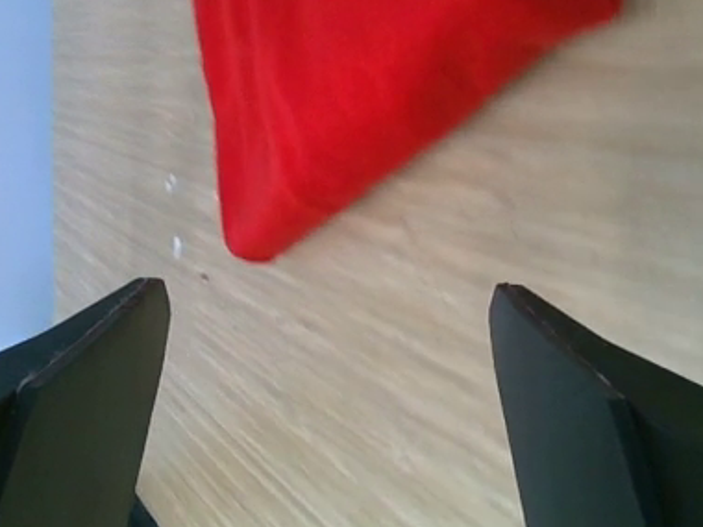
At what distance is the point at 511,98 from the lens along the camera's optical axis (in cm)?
23.3

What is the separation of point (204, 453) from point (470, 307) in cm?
27.2

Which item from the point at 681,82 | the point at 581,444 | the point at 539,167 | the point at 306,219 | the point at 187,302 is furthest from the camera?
the point at 187,302

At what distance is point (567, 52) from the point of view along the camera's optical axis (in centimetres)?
21.4

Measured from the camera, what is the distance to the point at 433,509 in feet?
0.94

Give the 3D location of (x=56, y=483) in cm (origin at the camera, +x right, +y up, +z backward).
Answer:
(-3.8, -2.8, -9.5)

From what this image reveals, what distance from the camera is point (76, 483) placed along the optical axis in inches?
4.04

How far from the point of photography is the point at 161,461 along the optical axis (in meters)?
0.54

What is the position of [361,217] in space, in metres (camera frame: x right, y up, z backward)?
(0.004, 0.020, -0.307)

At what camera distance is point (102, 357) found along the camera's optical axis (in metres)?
0.11

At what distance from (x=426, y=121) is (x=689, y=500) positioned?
174 mm

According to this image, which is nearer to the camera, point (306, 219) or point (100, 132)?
point (306, 219)

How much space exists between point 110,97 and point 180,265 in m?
0.18

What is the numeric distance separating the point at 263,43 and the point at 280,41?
0.01 meters

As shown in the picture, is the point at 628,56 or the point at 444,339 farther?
the point at 444,339

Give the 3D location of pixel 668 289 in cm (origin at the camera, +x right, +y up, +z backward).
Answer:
(8.5, -0.7, -19.6)

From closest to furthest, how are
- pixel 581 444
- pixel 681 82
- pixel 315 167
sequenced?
1. pixel 581 444
2. pixel 681 82
3. pixel 315 167

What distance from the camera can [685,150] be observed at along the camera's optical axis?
188 millimetres

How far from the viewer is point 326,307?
13.25 inches

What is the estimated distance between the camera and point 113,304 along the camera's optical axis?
0.12m

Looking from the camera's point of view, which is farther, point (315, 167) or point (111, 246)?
point (111, 246)

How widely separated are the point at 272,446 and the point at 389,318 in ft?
0.44

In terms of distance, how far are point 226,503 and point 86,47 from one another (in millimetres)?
407
